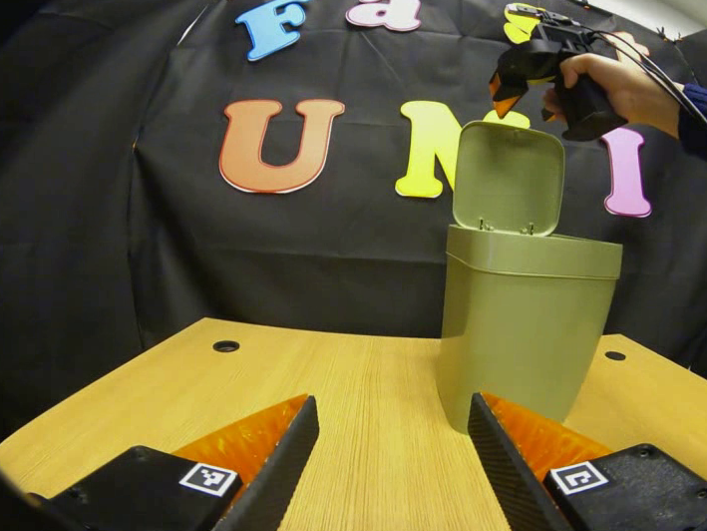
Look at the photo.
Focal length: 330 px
As the crow flies, the garbage bin near (x=528, y=326) to the wooden worktop near (x=362, y=387) is 0.284 metres.
In this photo, of the wooden worktop near (x=362, y=387) and the point at (x=143, y=326), the more distant one is the point at (x=143, y=326).
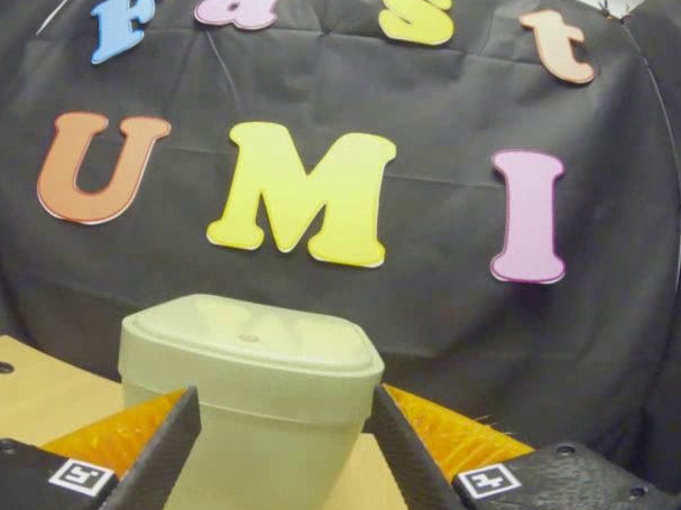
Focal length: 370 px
As the crow flies, the point at (x=212, y=219) to the point at (x=107, y=105) is 0.445 metres.
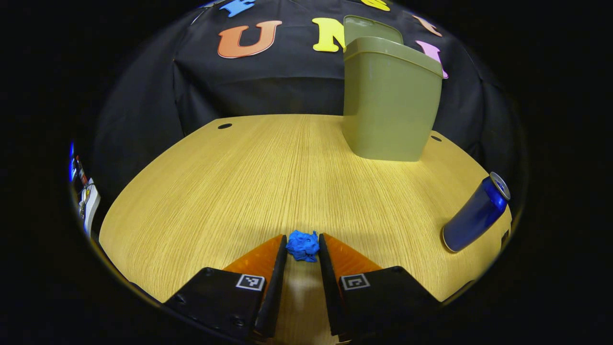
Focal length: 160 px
As the crow flies, the crumpled paper near (x=302, y=245) to the counter near (x=248, y=167) is 0.192 metres.
